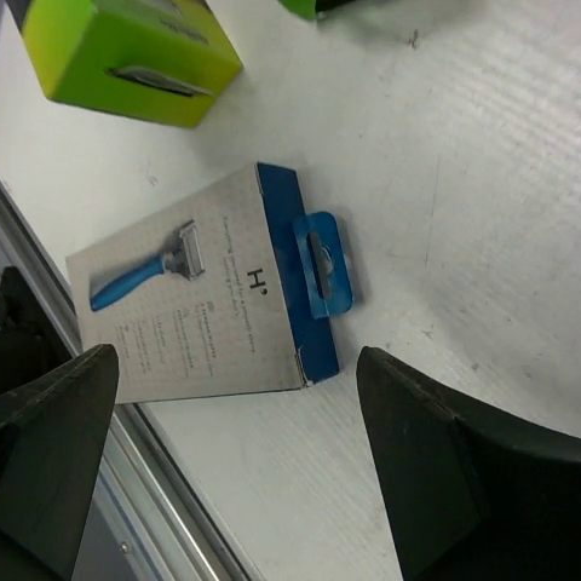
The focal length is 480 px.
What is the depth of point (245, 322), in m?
0.242
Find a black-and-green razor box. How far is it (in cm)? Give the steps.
Position in the image: (157, 61)
Edge pixels: (33, 63), (241, 63)
Span in pixels = 241 − 33 = 208 px
Actual span ≈ 11.1 cm
Depth = focal length × actual span / span in pixels = 480 × 11.1 / 208 = 25.6 cm
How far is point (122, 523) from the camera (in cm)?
39.6
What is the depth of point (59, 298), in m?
0.443
